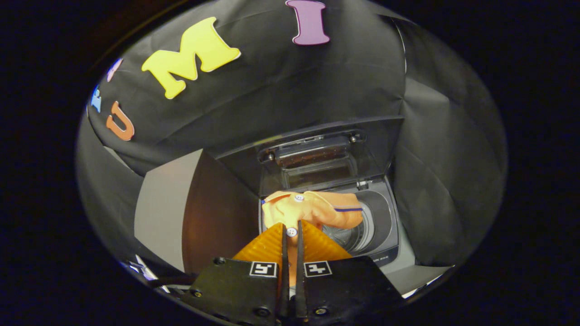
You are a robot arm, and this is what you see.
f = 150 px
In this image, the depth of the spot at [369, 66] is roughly 14.4 inches.
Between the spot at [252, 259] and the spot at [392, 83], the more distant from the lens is the spot at [392, 83].
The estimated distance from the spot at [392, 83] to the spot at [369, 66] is 4.9 inches.
